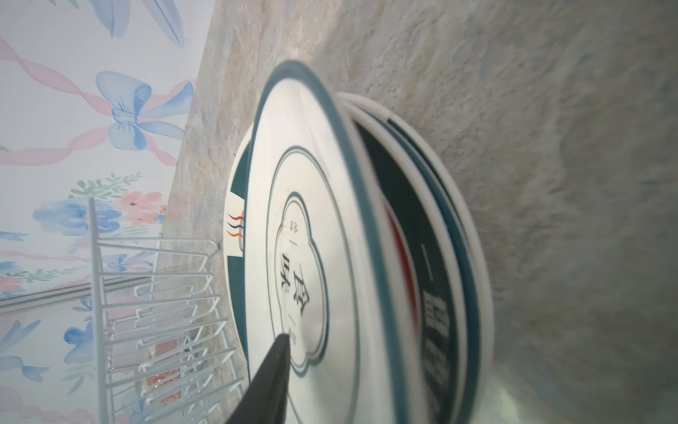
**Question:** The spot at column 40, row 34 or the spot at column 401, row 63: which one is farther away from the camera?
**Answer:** spot at column 40, row 34

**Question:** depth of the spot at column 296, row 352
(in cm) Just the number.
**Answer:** 10.8

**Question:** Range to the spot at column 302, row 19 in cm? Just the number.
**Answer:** 15.8

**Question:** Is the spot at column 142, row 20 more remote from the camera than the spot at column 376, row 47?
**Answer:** yes

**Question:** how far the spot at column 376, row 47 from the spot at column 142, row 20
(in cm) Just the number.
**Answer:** 32.9

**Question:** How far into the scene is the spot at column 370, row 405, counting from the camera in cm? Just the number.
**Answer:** 6.1

